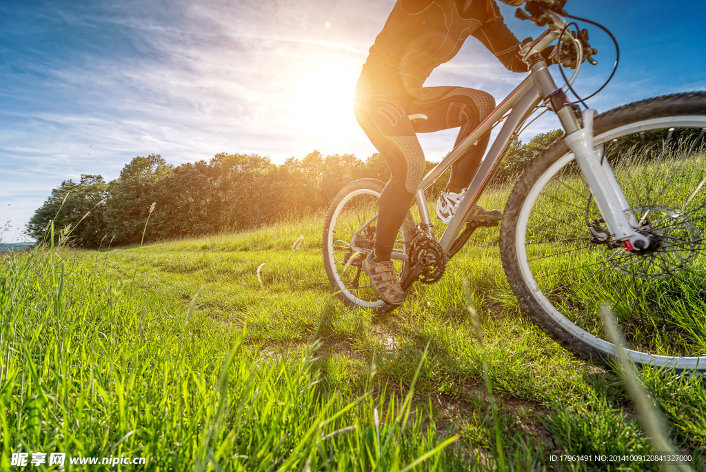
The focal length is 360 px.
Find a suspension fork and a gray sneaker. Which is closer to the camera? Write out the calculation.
Suspension fork: pixel (592, 163), depth ≈ 94.9 cm
Gray sneaker: pixel (383, 281), depth ≈ 141.4 cm
Depths: 94.9 < 141.4
Answer: suspension fork
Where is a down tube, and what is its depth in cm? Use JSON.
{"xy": [490, 164], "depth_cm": 117.7}
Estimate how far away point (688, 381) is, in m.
0.811
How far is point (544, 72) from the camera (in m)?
1.057
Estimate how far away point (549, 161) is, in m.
1.018
